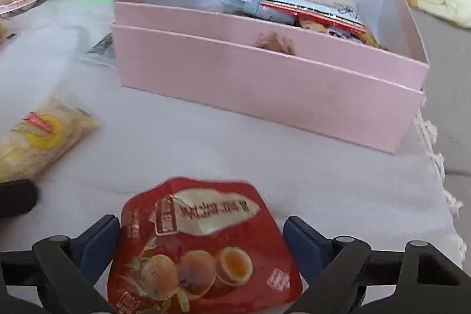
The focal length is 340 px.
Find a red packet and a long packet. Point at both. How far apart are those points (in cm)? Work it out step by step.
Red packet: pixel (200, 244), depth ≈ 11.4 cm
Long packet: pixel (37, 144), depth ≈ 17.6 cm
Offset in the image plane ≈ 9.8 cm
Depth offset = 17.6 - 11.4 = 6.2 cm
Total distance = √(offset in the image plane² + depth offset²) = √(9.8² + 6.2²) = 11.6 cm
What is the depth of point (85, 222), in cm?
16.4
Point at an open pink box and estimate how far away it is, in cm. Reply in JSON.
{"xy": [241, 80], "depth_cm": 20.5}
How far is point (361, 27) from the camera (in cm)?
24.0
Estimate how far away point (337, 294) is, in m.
0.06
